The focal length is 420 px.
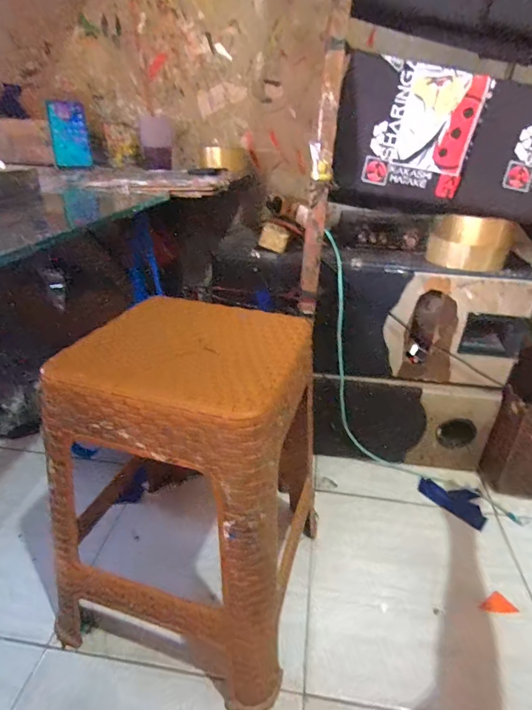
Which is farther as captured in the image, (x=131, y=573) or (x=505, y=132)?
(x=131, y=573)

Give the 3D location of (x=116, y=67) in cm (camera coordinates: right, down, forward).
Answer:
(-35.6, -68.3, 99.6)

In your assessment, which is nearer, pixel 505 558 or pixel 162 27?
pixel 505 558

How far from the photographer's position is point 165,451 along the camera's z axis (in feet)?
1.492

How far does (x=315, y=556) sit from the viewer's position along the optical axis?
812mm

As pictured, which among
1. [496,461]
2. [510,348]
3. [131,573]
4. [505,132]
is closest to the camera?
[505,132]

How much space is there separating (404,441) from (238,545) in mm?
633

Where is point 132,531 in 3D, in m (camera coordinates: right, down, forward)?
(-0.264, 0.348, 0.829)

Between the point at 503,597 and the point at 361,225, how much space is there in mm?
771

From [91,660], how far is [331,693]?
1.201 feet

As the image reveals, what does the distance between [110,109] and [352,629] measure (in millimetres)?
1235

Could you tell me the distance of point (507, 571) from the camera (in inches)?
31.36

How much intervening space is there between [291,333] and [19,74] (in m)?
1.011

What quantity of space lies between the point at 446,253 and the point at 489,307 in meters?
0.141

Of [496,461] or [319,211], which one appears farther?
[496,461]

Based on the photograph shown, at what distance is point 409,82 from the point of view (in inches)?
27.95

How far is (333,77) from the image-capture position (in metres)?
0.710

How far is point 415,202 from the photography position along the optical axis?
78.9 cm

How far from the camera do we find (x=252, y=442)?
43.2 centimetres

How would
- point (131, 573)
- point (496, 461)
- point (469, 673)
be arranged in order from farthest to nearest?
point (496, 461) > point (131, 573) > point (469, 673)

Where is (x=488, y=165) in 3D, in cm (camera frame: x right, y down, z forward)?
(39.2, -33.4, 73.8)

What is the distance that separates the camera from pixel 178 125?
1026mm

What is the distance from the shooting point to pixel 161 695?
597 mm
